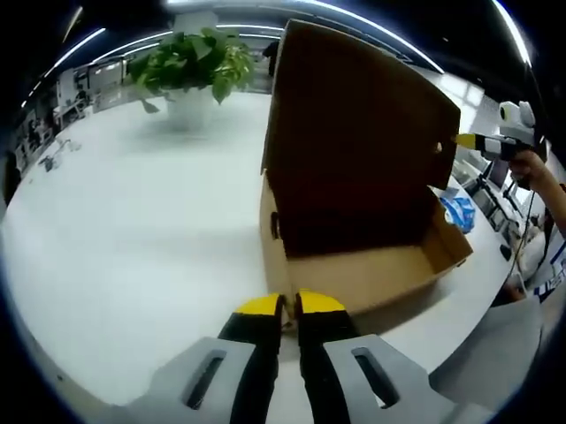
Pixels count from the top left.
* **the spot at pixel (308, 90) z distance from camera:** 6.7 inches
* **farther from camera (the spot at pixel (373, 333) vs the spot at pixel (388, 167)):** the spot at pixel (388, 167)
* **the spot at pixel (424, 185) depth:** 10.5 inches
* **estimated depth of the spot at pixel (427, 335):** 6.6 inches
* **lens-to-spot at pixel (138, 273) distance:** 6.5 inches
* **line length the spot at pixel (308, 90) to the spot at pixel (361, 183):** 5.4 inches
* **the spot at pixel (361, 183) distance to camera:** 9.4 inches
